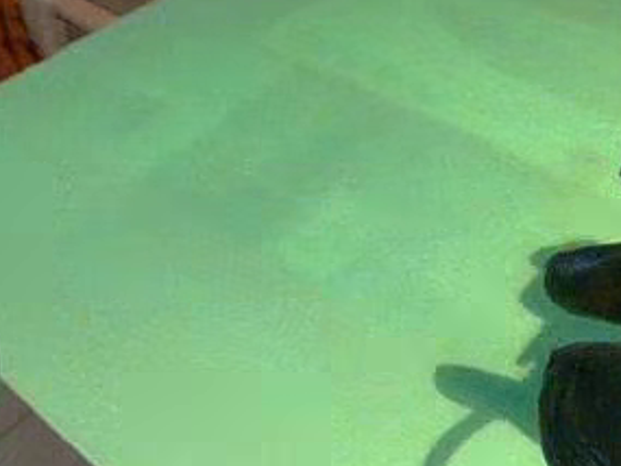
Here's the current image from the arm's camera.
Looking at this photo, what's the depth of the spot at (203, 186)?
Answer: I'd say 15.5 in.
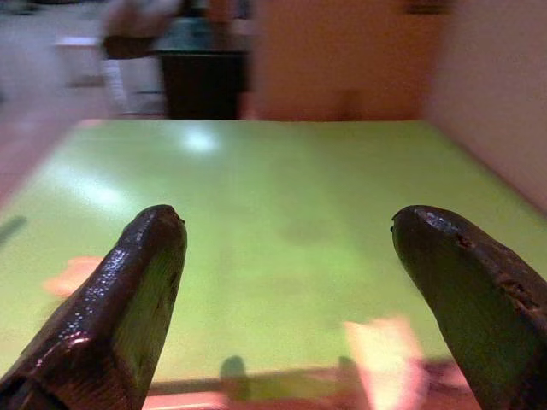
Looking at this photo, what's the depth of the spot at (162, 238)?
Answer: I'd say 3.2 in.
